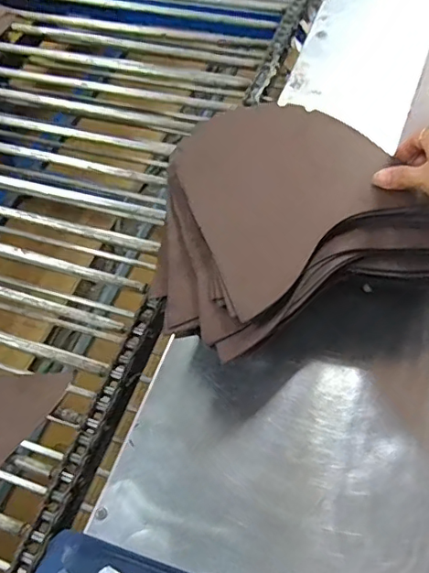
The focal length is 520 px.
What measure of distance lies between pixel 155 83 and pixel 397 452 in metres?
0.64

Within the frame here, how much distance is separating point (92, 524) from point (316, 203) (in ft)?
1.18

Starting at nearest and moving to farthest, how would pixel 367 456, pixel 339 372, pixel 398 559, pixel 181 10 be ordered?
pixel 398 559
pixel 367 456
pixel 339 372
pixel 181 10

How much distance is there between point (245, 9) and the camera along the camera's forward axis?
3.111ft

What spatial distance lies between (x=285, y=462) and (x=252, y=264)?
0.590ft

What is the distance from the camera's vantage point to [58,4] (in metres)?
1.00

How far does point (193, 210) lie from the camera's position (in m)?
0.51

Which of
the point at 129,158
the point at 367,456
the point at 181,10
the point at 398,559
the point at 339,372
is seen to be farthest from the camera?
the point at 181,10

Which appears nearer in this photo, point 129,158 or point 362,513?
point 362,513

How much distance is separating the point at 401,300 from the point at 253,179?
20.0 centimetres

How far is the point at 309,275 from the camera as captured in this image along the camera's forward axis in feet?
1.53

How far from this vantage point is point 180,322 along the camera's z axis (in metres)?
0.47

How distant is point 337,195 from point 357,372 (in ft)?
0.57

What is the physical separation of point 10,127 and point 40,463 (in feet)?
1.76

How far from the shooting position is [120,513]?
423mm

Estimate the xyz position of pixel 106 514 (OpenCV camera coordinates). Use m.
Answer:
(-0.094, 0.199, 0.423)

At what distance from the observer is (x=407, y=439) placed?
46.0cm

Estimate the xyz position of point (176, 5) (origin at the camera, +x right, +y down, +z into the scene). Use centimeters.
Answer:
(-6.8, -48.7, 97.9)

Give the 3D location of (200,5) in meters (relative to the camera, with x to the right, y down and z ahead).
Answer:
(-0.026, -0.483, 0.971)

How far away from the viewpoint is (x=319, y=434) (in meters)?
0.47

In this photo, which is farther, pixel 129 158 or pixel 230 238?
pixel 129 158

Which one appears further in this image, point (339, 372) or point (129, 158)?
point (129, 158)

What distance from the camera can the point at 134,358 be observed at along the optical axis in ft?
1.77
